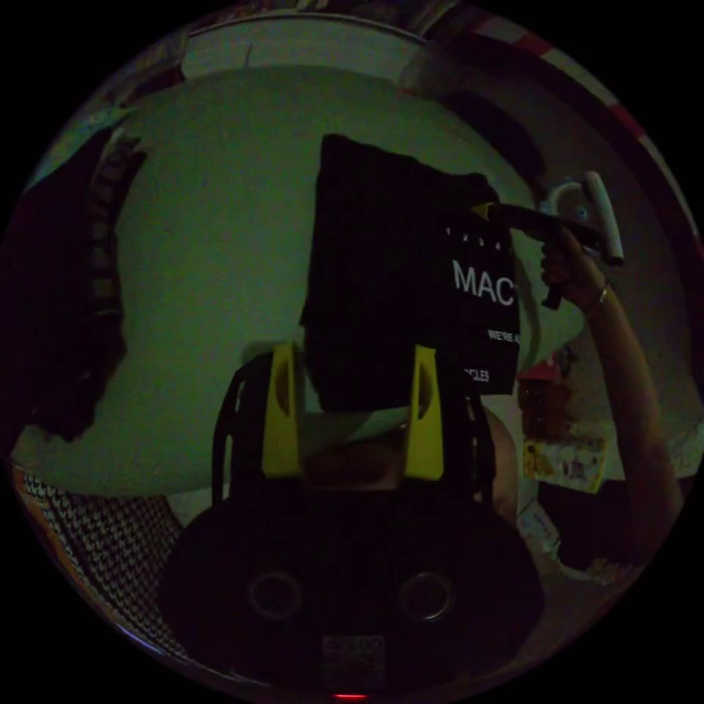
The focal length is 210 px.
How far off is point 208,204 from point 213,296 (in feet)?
0.472

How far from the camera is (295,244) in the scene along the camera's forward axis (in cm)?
23.9

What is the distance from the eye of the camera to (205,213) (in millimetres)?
192

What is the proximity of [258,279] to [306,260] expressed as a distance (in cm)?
6.6

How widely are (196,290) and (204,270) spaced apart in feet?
0.088

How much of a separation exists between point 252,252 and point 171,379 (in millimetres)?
187

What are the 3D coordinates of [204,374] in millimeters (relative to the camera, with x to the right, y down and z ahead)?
(-178, 18, 206)

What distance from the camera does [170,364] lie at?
189 millimetres

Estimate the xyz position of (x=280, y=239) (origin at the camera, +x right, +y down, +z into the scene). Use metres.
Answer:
(-0.096, -0.156, 0.232)

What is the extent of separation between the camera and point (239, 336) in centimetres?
22.0

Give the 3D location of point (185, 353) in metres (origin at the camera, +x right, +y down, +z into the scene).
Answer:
(-0.202, -0.007, 0.196)

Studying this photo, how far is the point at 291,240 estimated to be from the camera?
237 mm

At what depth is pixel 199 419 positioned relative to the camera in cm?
20.7

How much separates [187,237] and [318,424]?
0.305 meters

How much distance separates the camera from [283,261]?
234 millimetres

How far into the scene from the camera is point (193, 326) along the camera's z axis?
0.199 m

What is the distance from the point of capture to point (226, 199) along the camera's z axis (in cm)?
20.1

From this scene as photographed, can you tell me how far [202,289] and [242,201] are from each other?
13.8 cm
